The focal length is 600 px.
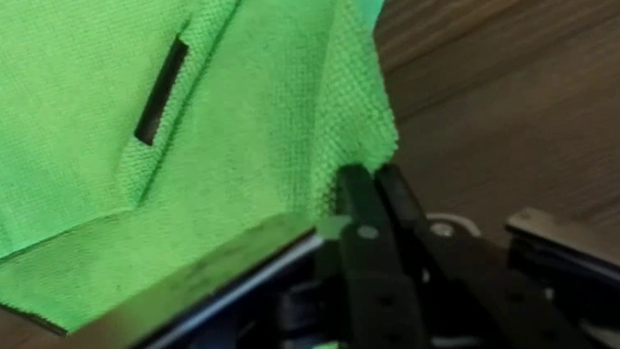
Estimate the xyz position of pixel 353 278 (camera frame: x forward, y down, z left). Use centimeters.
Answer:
(10.8, 1.8, -0.8)

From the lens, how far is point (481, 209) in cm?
29.1

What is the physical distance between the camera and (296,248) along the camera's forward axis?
0.396 ft

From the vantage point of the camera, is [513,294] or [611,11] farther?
[611,11]

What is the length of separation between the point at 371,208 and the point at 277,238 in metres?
0.029

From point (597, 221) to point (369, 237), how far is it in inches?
7.94

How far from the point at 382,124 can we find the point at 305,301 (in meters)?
0.074

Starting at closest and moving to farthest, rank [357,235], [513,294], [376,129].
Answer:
1. [513,294]
2. [357,235]
3. [376,129]

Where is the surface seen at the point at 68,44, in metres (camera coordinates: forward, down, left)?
(0.246, -0.055, 0.102)

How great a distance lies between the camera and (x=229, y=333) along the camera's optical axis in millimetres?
103

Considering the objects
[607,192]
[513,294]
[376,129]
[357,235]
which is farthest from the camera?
[607,192]

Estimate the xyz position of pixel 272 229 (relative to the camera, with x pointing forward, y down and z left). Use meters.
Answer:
(0.129, 0.012, 0.008)

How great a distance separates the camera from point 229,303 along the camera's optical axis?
0.105 metres

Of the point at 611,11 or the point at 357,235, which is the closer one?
the point at 357,235

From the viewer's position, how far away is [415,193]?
0.289 m

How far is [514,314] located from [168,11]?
0.605 ft

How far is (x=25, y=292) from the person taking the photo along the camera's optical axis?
0.998 ft

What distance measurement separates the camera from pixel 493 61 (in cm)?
25.9

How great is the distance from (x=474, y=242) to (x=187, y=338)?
0.065 meters

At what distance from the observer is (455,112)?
27.0 cm

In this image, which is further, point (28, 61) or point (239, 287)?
point (28, 61)

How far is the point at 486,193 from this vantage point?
28.7 cm

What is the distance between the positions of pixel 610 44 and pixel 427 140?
0.274 feet
